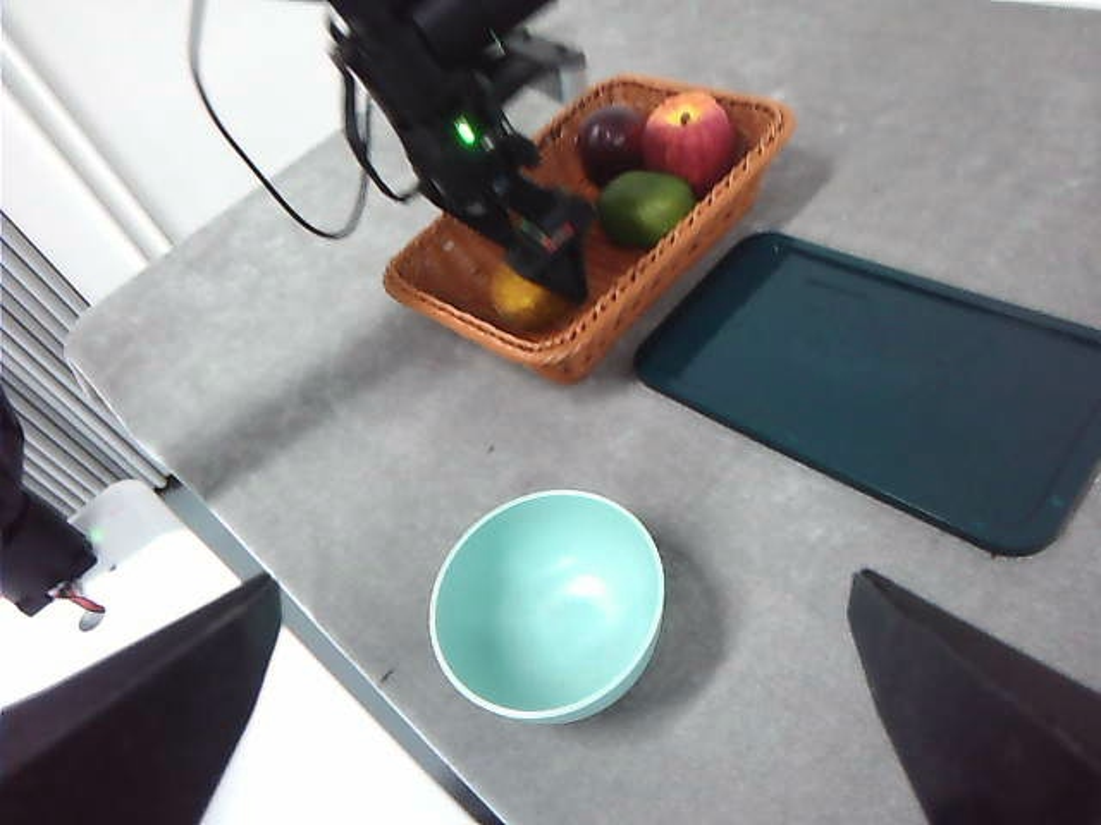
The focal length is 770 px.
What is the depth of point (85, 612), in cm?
51.6
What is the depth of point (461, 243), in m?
0.60
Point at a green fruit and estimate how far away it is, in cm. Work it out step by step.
Position in the image: (640, 205)
Edges: (609, 236), (673, 175)
Size in pixels = √((673 − 609)² + (236 − 175)²) = 88 px
Actual size ≈ 6.2 cm
Distance = focal length × actual size / size in pixels = 770 × 6.2 / 88 = 54.2 cm
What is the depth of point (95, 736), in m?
0.08
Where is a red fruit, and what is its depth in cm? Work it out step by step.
Position in the image: (690, 138)
Edges: (661, 171), (721, 110)
Size in pixels = √((721 − 661)² + (171 − 110)²) = 86 px
Actual size ≈ 6.0 cm
Distance = focal length × actual size / size in pixels = 770 × 6.0 / 86 = 53.7 cm
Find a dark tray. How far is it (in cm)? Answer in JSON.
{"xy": [947, 399], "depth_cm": 45.5}
